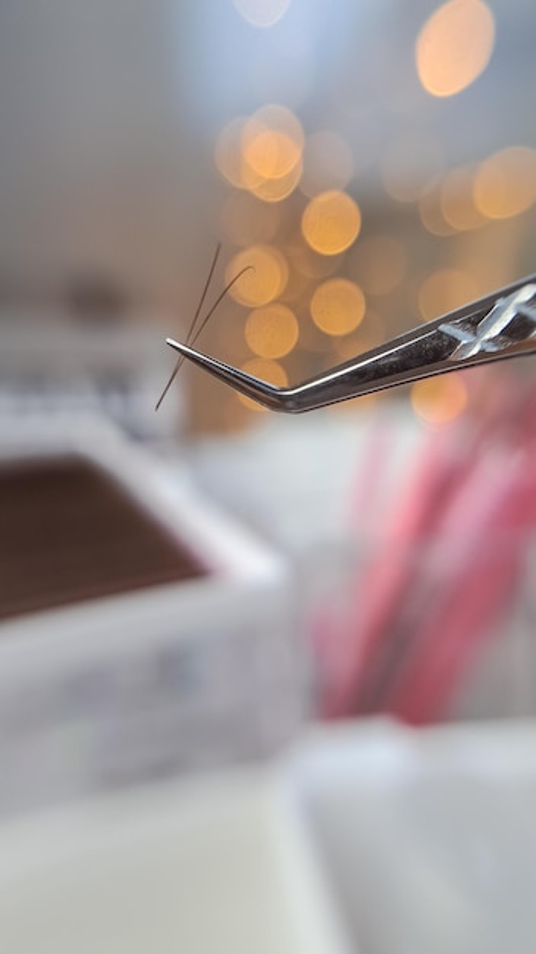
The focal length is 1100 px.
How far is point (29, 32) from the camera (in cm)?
10.3
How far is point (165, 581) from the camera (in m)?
0.099
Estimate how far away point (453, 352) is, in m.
0.061
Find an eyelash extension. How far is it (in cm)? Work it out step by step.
Location: (192, 325)
Edges: (156, 410), (220, 243)
Span in the image = √((220 - 156)² + (410 - 243)²) = 179 px
True span ≈ 1.2 cm
Distance from the camera = focal length · true span / span in the image = 1100 · 1.2 / 179 = 7.4 cm
